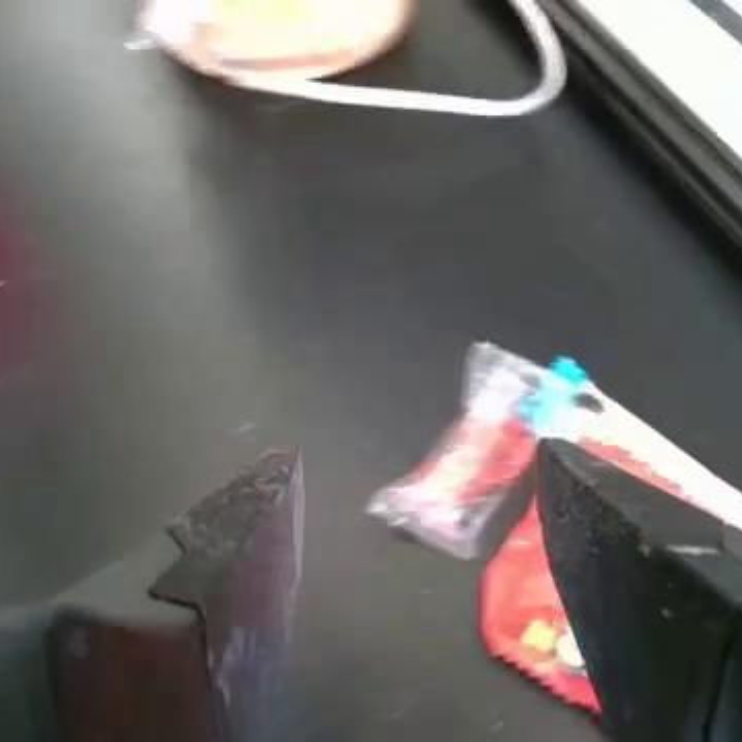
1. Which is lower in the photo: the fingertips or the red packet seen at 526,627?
the red packet seen at 526,627
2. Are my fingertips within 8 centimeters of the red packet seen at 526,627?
no
